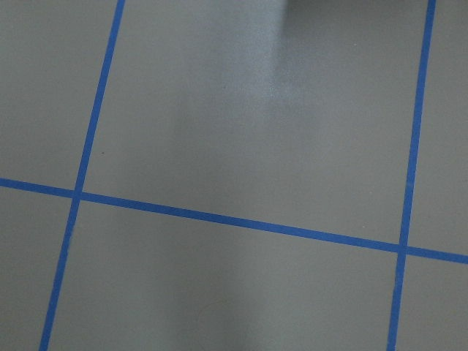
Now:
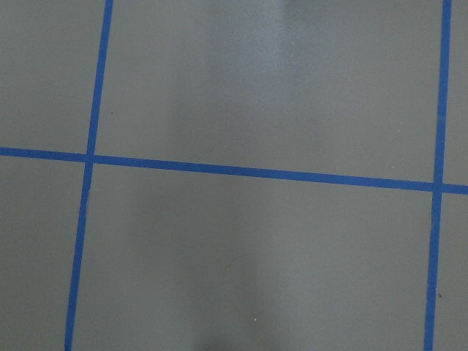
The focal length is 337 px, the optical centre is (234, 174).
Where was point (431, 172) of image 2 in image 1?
[398, 235]
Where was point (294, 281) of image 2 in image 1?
[264, 329]
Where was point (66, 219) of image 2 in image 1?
[48, 252]
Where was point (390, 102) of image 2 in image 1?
[364, 166]
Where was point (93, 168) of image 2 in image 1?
[79, 204]
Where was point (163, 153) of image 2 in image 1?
[149, 195]
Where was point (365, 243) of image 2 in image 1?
[333, 297]
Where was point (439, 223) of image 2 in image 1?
[402, 283]
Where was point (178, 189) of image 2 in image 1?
[160, 231]
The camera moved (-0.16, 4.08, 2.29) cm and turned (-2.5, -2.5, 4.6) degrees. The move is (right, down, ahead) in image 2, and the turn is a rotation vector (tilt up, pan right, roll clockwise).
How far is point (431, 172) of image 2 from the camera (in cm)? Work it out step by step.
In image 1: (398, 235)
Lens distortion: small
With the camera's turn undone = (398, 235) rotated by (2.5, 2.5, -4.6) degrees = (419, 207)
Disparity in y = 207 - 172 = 35 px
Pixels from centre = 207 - 174 = 33 px
Depth = (focal length * move down - pixels from centre * move ahead) / disparity = (337 * 4.08 - 33 * 2.29) / 35 = (1374.96 - 75.57) / 35 = 1299.39 / 35 = 37.1 cm
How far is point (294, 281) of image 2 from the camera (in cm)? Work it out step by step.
In image 1: (264, 329)
Lens distortion: small
With the camera's turn undone = (264, 329) rotated by (2.5, 2.5, -4.6) degrees = (290, 309)
Disparity in y = 309 - 281 = 28 px
Pixels from centre = 309 - 174 = 135 px
Depth = (focal length * move down - pixels from centre * move ahead) / disparity = (337 * 4.08 - 135 * 2.29) / 28 = (1374.96 - 309.15) / 28 = 1065.81 / 28 = 38.1 cm
